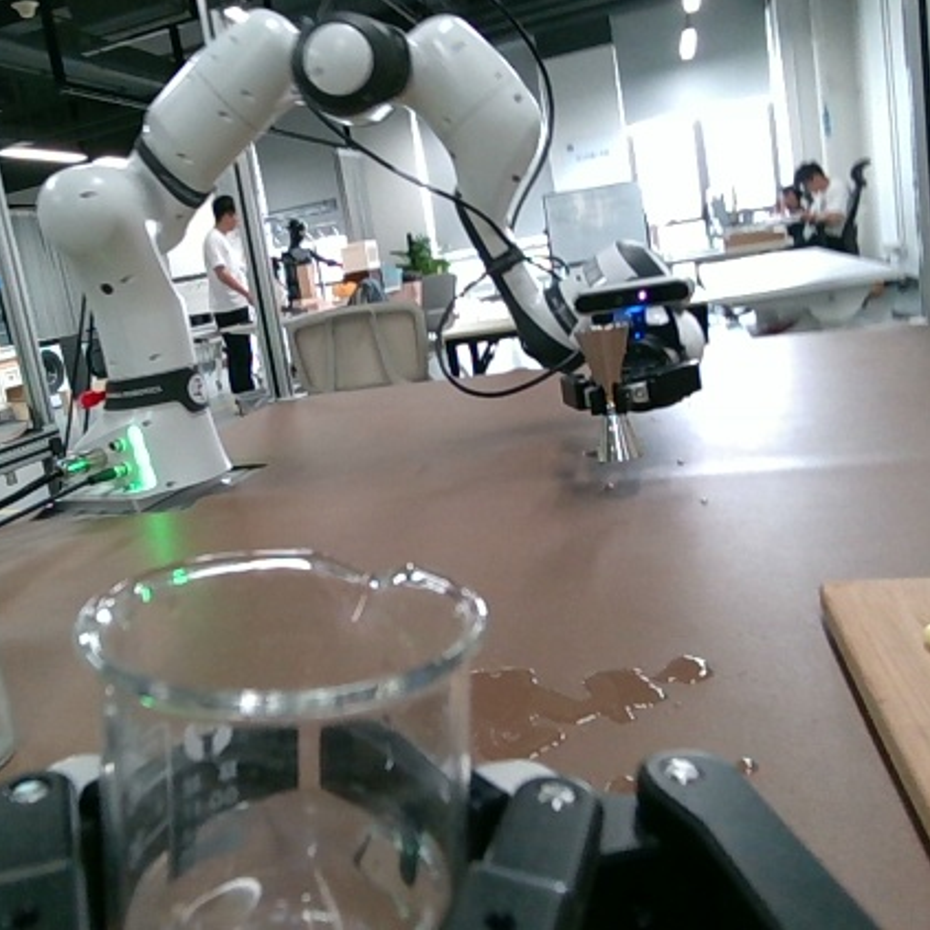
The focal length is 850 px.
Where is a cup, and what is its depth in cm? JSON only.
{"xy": [286, 785], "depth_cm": 10.4}
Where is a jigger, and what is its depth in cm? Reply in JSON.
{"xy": [603, 341], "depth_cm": 75.6}
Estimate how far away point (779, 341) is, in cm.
141.6
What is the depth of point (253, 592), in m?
0.146
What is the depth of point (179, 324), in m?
1.023
